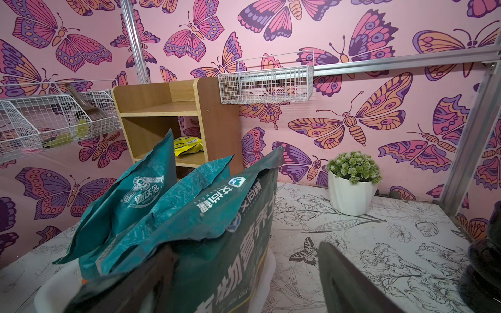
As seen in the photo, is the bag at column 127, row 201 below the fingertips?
No

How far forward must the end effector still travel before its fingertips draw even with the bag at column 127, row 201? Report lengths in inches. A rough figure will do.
~5 inches

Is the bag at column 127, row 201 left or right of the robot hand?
Left

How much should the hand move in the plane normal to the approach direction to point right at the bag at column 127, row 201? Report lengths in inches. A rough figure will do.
7 inches left / 3 inches down

